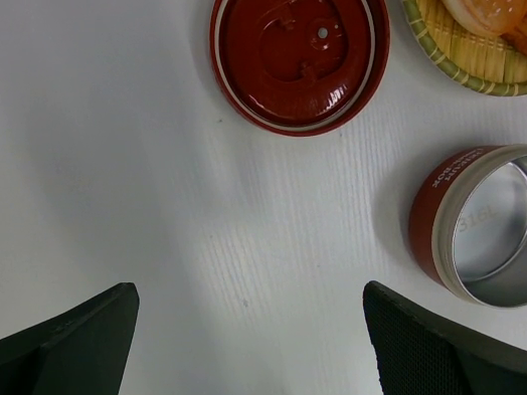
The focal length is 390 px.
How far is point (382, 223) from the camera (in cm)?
30.4
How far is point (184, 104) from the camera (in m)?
0.261
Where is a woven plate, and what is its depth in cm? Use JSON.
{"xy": [486, 65], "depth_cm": 26.9}
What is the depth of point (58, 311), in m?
0.284
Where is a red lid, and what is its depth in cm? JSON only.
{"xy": [298, 64], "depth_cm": 26.0}
